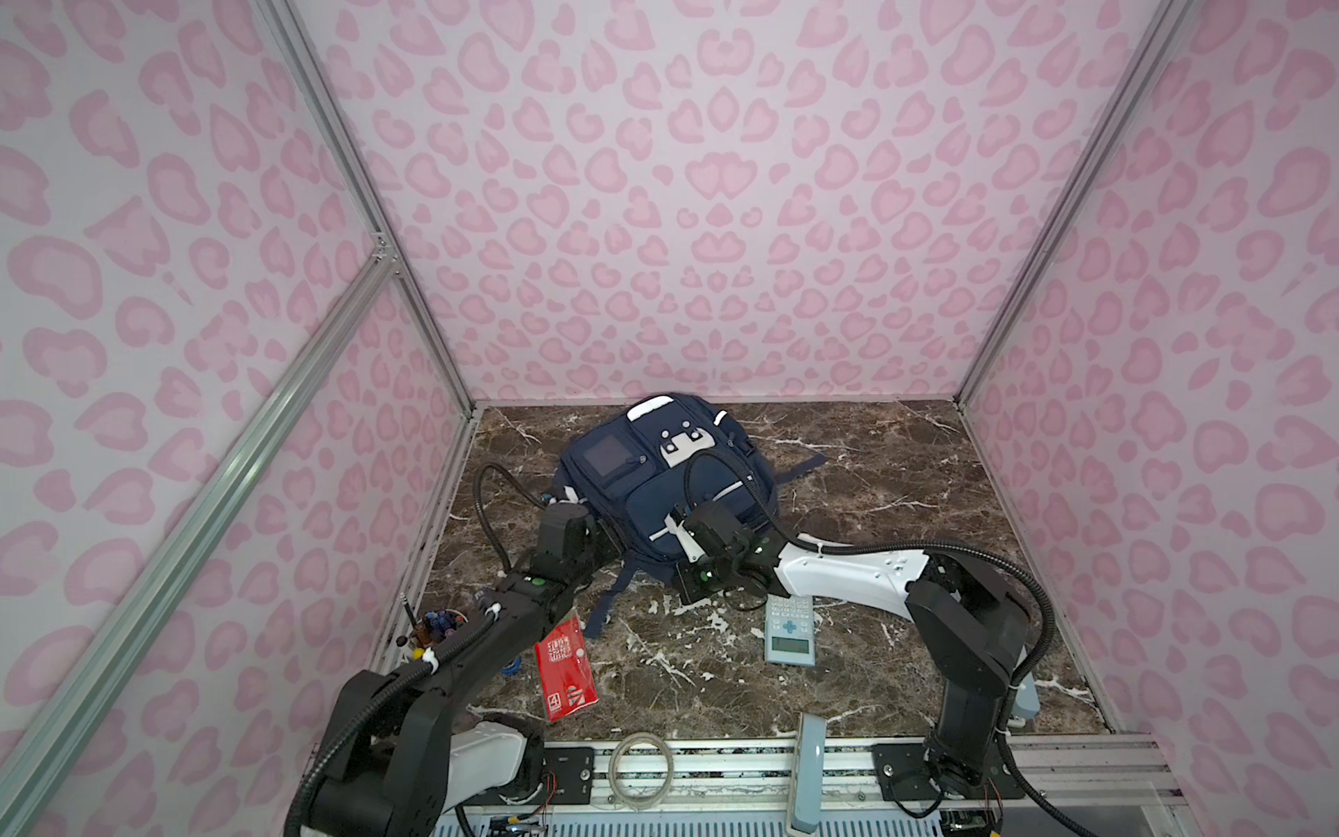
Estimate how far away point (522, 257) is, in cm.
99.0
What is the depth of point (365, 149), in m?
0.84
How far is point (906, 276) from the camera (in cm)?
102.7
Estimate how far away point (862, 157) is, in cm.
87.1
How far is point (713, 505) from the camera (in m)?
0.70
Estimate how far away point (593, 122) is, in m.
0.83
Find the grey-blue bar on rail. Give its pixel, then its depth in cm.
(813, 728), 75.6 cm
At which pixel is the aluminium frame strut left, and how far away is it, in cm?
(247, 449), 63.9 cm
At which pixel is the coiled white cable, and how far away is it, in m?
(611, 764), 0.739 m
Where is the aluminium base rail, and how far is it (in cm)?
(708, 773), 76.1 cm
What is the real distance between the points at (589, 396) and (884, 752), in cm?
92.3
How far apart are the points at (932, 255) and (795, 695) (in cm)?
82.9
